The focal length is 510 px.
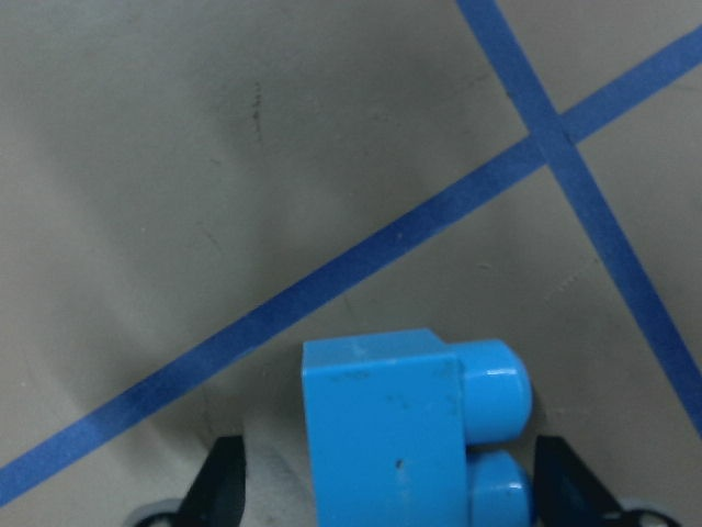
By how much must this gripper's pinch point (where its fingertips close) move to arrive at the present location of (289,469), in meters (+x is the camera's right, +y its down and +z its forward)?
(-0.032, 0.004, -0.008)

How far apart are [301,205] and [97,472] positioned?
0.10 meters

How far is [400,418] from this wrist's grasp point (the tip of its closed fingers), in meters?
0.04

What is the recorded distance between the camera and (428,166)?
14.7 cm

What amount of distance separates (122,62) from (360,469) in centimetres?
12.5

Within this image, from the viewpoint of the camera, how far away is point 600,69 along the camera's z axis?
0.15 metres

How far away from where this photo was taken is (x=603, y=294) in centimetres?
15.4

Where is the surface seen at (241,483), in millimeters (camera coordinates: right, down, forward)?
(-33, 64, 150)

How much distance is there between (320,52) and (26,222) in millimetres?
95

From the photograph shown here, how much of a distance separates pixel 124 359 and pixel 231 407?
3.4 centimetres

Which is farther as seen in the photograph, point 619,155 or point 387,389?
point 619,155

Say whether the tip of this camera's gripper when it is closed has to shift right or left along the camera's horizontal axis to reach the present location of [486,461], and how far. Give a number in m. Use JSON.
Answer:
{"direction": "right", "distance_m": 0.024}

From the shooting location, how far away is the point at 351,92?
5.68 inches

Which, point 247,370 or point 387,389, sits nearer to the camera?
point 387,389

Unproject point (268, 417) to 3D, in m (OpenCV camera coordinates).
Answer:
(-0.025, 0.045, 0.151)

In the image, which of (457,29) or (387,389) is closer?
(387,389)

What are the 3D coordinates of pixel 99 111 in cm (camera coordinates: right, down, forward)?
(-7.0, -4.3, 14.1)

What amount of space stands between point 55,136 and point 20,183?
0.054 ft

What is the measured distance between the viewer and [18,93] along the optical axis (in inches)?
5.47

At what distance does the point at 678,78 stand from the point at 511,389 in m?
0.10

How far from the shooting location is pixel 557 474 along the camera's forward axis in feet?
0.44

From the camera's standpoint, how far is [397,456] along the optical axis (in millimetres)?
121

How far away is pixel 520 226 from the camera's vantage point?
0.493 ft

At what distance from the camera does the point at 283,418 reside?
0.15 metres
